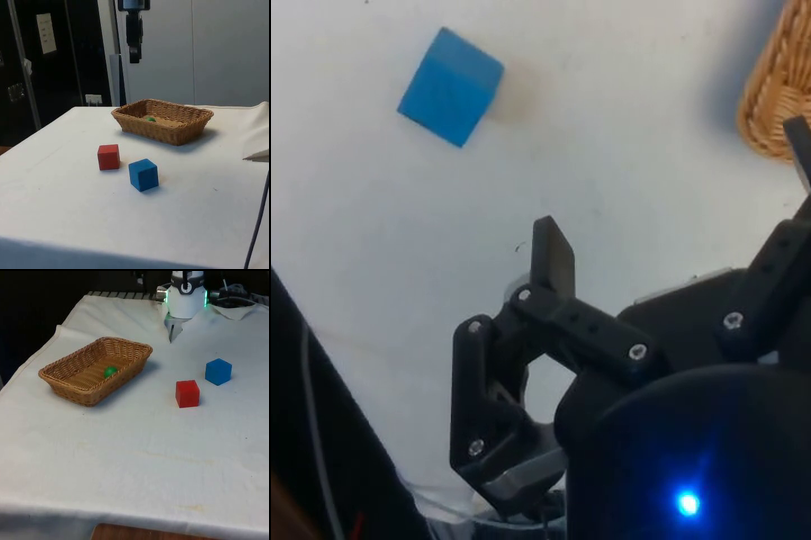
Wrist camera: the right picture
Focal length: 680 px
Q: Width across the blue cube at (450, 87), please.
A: Maybe 4.9 centimetres.
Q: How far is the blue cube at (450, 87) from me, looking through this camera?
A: Maybe 44.7 centimetres.
